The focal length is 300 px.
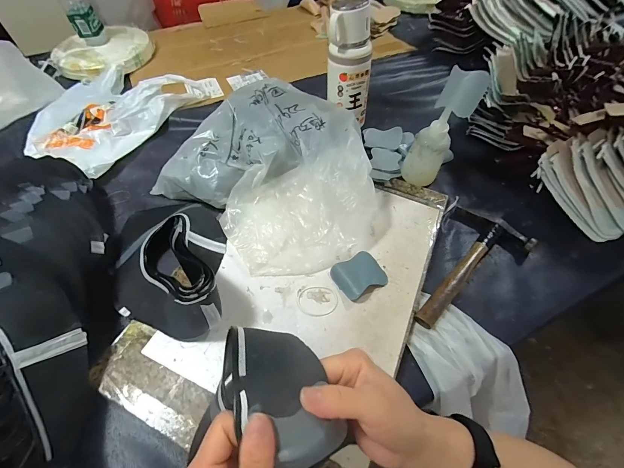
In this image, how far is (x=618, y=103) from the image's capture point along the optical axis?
0.437 m

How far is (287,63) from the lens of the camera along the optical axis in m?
0.796

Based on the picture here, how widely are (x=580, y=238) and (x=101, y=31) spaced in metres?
1.124

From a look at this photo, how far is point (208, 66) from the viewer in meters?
0.791

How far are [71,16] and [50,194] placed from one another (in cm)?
58.8

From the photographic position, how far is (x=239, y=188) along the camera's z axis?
487 mm

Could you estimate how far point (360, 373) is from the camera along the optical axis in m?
0.239

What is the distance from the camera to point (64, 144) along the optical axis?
559mm

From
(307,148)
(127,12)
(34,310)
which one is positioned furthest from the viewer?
(127,12)

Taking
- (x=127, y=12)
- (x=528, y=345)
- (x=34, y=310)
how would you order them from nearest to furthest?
(x=34, y=310) < (x=528, y=345) < (x=127, y=12)

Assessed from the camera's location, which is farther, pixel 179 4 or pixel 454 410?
pixel 179 4

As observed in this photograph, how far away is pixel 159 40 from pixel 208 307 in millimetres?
884

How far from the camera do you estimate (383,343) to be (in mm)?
381

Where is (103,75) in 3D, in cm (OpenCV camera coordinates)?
(-49.9, -37.9, 72.2)

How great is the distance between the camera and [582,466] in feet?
2.946

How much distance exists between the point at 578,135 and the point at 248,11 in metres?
0.990

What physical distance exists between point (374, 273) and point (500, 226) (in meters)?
0.225

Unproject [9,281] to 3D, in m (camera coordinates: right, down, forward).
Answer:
(-0.313, 0.049, 0.312)

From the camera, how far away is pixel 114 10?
1.838 m

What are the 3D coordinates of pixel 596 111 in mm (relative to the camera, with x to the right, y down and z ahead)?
(417, -179, 441)

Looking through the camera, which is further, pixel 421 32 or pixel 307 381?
pixel 421 32

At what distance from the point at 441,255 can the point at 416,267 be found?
0.206ft
